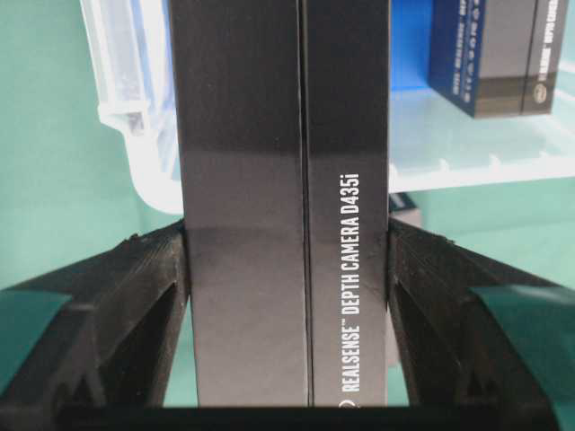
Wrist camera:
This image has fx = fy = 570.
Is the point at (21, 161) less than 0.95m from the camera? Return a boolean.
True
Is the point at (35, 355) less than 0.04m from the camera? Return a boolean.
False
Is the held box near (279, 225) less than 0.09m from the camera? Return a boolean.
False
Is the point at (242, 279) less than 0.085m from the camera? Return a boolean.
False
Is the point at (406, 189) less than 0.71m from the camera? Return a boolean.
True
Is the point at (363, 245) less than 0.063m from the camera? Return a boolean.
False
